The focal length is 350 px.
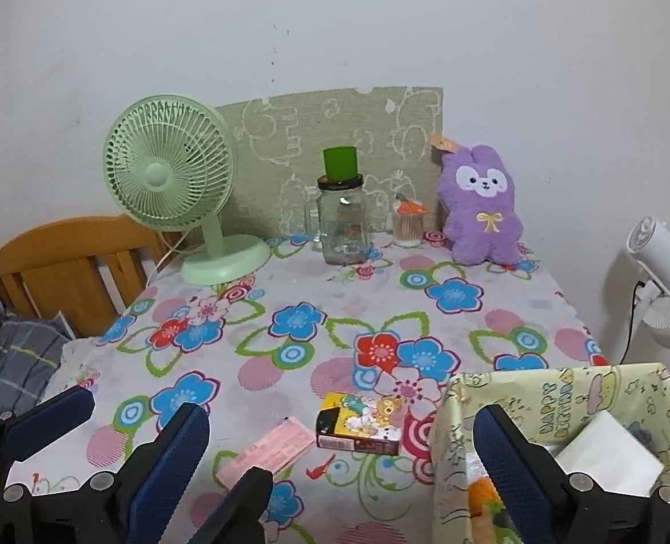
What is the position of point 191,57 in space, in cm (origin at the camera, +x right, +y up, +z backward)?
(-27.4, 42.4, -55.0)

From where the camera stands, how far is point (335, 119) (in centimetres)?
60.2

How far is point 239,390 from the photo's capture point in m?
0.351

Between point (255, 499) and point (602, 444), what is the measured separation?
21.6 cm

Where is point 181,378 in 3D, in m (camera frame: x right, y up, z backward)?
(-0.183, -0.121, -0.375)

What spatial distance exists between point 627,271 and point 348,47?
80.4 cm

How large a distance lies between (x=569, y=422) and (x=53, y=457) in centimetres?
51.9

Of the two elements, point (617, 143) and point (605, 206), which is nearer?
point (617, 143)

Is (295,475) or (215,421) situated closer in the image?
(295,475)

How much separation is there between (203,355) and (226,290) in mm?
157

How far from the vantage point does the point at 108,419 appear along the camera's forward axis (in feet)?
1.045

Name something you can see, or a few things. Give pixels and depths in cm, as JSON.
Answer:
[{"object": "purple plush rabbit", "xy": [483, 206], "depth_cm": 52.1}, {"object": "pale yellow fabric basket", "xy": [449, 457], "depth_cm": 16.6}, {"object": "white cloth", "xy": [609, 454], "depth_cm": 15.2}]

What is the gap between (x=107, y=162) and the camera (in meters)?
0.439

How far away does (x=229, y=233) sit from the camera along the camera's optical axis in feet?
2.395

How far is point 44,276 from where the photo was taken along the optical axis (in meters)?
0.795

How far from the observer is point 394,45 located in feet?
1.715

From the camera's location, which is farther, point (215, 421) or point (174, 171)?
point (174, 171)

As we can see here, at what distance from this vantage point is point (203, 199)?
0.474 metres
